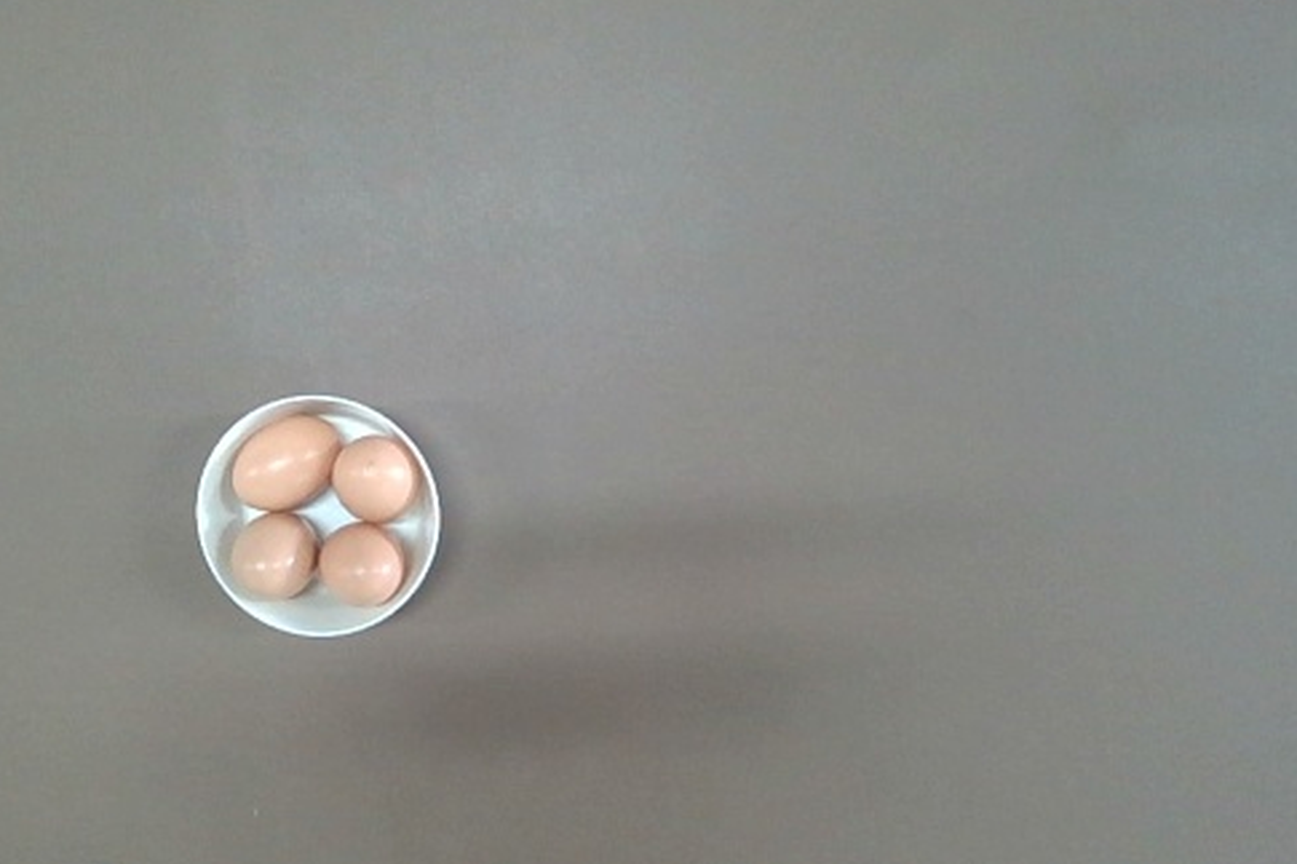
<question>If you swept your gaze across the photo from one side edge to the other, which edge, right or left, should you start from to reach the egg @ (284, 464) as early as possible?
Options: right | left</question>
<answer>left</answer>
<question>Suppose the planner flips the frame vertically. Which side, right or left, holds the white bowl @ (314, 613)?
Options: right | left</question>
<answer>left</answer>
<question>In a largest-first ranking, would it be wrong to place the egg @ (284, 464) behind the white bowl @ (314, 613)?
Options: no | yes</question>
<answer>no</answer>
